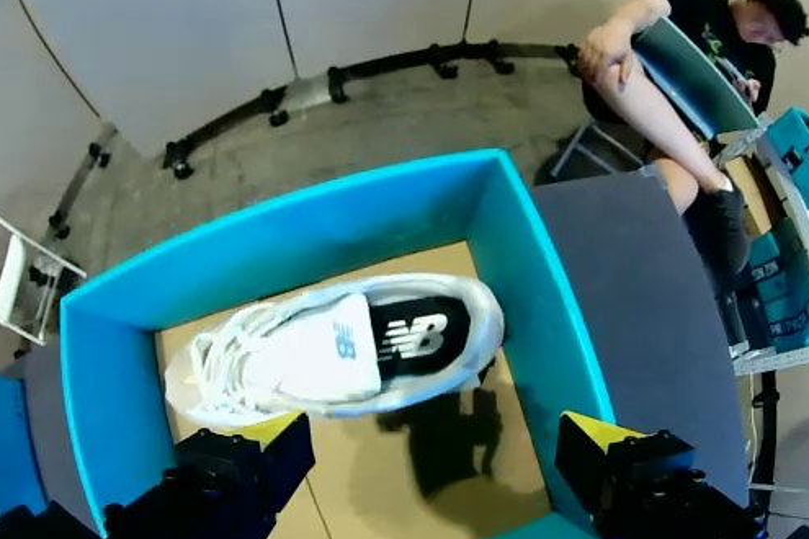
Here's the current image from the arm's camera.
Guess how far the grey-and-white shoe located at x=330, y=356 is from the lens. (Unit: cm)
Its depth is about 20 cm.
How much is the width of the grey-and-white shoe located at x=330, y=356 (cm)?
About 8 cm across.
